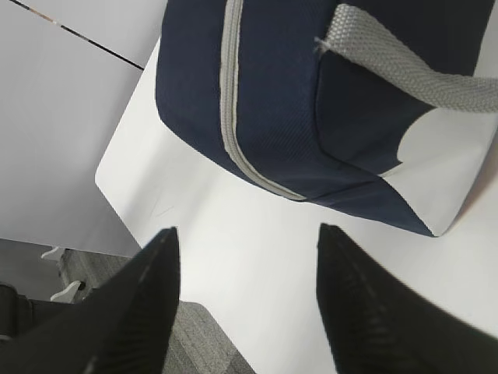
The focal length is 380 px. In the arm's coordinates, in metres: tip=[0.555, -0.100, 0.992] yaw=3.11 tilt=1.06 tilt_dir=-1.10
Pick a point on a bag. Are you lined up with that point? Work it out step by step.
Bag: at (310, 97)
Going straight down, the gripper lands at: (446, 308)
Gap right in the picture ≈ 0.022 m (measured parallel to the ground, though from here the point appears left of the landing spot)
Gap up in the picture ≈ 0.056 m
Picture right, in the arm's axes = (cos(yaw), sin(yaw)) = (cos(3.11), sin(3.11)) = (-1.000, 0.032)
Picture up, in the arm's axes = (-sin(yaw), cos(yaw)) = (-0.032, -1.000)
Move = gap right · picture right + gap up · picture up = 0.022 · (-1.000, 0.032) + 0.056 · (-0.032, -1.000) = (-0.024, -0.055) m
Target = tip + move = (0.555, -0.100) + (-0.024, -0.055) = (0.531, -0.155) m
Distance to move = √((-0.024)² + (-0.055)²) = 0.060 m
Lined up (within 0.02 m)? 0.060 ≥ 0.02, so no
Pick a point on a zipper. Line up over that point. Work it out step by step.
Zipper: at (230, 42)
Going straight down, the gripper lands at: (446, 308)
Gap right in the picture ≈ -0.007 m
Gap up in the picture ≈ 0.092 m
Picture right, in the arm's axes = (cos(yaw), sin(yaw)) = (cos(3.11), sin(3.11)) = (-1.000, 0.032)
Picture up, in the arm's axes = (-sin(yaw), cos(yaw)) = (-0.032, -1.000)
Move = gap right · picture right + gap up · picture up = -0.007 · (-1.000, 0.032) + 0.092 · (-0.032, -1.000) = (0.004, -0.092) m
Target = tip + move = (0.555, -0.100) + (0.004, -0.092) = (0.559, -0.192) m
Distance to move = √(0.004² + (-0.092)²) = 0.092 m
Already lined up (within 0.02 m)? 0.092 ≥ 0.02, so no
